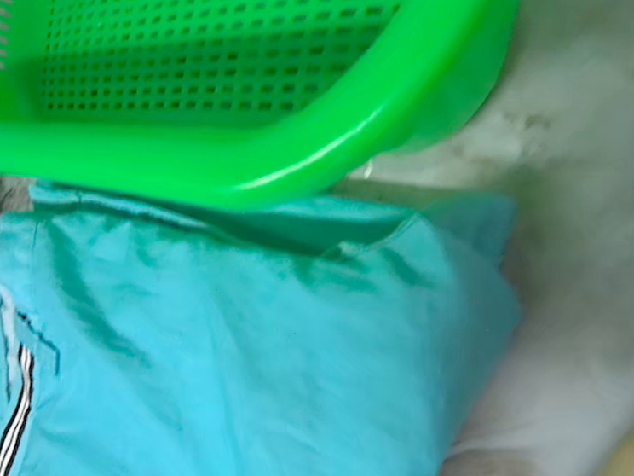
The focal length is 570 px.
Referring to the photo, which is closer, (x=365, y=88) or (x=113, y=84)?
(x=365, y=88)

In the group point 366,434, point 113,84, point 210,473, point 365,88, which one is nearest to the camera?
point 365,88

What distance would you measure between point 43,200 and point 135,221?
0.08m

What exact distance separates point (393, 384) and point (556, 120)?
0.312 ft

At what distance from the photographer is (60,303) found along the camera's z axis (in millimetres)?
262

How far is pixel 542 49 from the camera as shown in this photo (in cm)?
19.8

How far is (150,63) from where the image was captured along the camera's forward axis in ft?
1.00

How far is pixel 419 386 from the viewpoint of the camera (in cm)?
15.8

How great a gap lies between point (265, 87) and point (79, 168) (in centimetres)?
10.1

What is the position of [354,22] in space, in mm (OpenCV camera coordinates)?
(14, -74, 236)

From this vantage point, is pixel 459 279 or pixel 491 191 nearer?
pixel 459 279

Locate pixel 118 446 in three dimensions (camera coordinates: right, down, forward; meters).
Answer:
(-0.091, 0.089, 0.248)

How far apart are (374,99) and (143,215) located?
0.541ft

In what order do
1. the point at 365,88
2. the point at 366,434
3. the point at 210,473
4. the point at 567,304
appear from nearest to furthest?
1. the point at 365,88
2. the point at 366,434
3. the point at 567,304
4. the point at 210,473

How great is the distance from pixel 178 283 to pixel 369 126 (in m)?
0.13

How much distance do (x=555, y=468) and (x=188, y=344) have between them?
0.14 meters

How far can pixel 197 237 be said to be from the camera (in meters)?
0.22

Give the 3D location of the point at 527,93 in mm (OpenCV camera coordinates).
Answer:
(68, -42, 198)

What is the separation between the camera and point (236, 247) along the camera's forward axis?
0.672ft

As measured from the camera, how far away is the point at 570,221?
0.18m

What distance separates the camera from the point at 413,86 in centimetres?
12.0

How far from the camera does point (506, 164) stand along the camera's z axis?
198mm

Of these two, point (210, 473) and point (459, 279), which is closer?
point (459, 279)
